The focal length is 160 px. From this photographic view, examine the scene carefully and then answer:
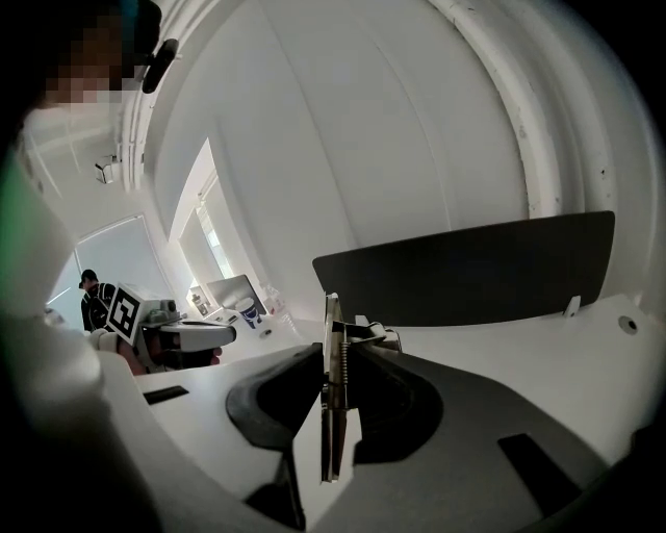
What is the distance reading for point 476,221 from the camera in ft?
1.03

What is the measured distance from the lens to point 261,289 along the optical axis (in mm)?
556

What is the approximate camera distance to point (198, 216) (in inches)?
52.38

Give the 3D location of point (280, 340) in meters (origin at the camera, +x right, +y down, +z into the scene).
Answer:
(-0.225, 0.316, 0.583)

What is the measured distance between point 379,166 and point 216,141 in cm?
84.6

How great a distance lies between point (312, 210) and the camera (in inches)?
19.90

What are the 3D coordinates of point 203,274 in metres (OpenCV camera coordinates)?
(-1.857, 0.151, 1.821)

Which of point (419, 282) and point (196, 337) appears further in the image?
point (419, 282)

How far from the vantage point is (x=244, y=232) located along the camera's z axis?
0.71 meters

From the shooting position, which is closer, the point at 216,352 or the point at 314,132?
the point at 216,352

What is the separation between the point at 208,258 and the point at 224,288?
2.923 feet

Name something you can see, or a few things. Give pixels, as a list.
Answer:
- clipboard (330, 449)

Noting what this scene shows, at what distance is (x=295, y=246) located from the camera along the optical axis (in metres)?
0.59

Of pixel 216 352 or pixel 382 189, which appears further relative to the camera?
pixel 382 189

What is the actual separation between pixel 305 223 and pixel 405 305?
16.28 inches

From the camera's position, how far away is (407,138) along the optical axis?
312 millimetres

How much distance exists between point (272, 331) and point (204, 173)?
49.63 inches

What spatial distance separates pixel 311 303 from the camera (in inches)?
26.77
